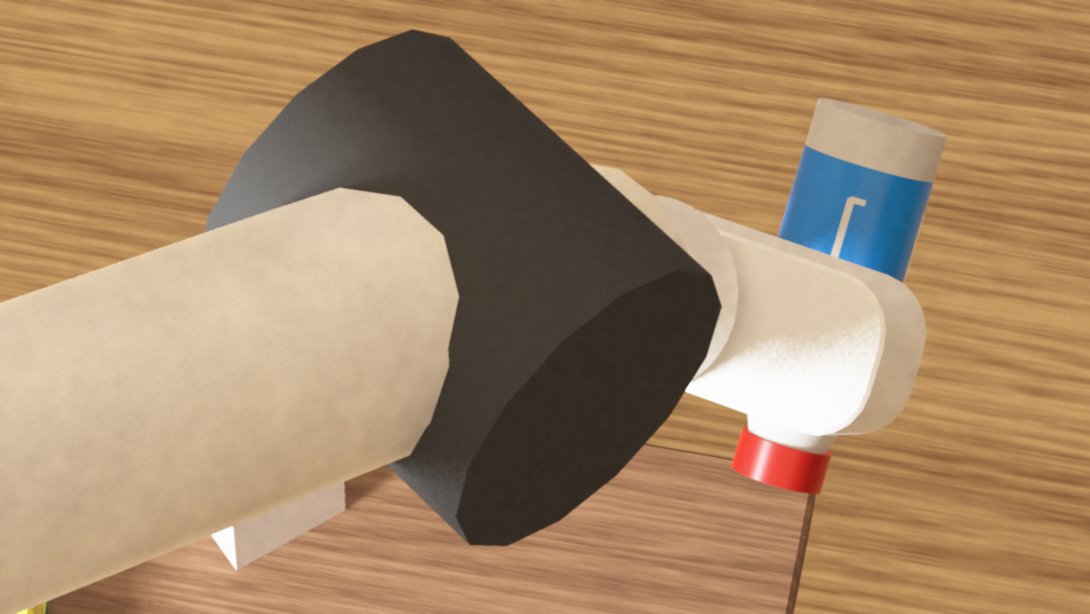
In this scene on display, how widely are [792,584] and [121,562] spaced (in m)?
0.60

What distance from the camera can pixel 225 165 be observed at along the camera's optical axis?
112.24 inches

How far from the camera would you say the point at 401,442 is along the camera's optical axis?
1302mm

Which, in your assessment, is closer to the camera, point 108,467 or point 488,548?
point 108,467

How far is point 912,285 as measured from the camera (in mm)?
2813

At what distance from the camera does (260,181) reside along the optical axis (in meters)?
1.33

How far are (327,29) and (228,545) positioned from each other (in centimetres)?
113.7

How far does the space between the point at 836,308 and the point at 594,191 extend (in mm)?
134

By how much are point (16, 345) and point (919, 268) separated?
5.394ft

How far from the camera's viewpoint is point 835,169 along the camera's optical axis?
5.096 feet

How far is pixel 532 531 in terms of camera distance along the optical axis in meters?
1.36

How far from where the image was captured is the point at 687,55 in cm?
289.6

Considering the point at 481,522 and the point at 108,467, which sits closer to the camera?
the point at 108,467

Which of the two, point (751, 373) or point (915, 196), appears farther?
point (915, 196)

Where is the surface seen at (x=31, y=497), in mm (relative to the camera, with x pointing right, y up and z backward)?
(-124, -46, -1194)

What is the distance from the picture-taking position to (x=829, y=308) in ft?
4.71

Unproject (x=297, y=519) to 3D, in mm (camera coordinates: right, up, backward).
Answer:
(-91, -77, -1799)

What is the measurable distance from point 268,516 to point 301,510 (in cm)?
1.6

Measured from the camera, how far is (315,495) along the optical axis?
179.3 centimetres

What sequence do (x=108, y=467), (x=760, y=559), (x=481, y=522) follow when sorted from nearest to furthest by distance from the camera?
(x=108, y=467) < (x=481, y=522) < (x=760, y=559)

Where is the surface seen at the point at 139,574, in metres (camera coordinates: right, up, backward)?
(-0.148, -0.098, -1.801)

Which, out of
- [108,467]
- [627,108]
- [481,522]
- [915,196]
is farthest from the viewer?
[627,108]

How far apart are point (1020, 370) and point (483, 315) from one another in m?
1.51
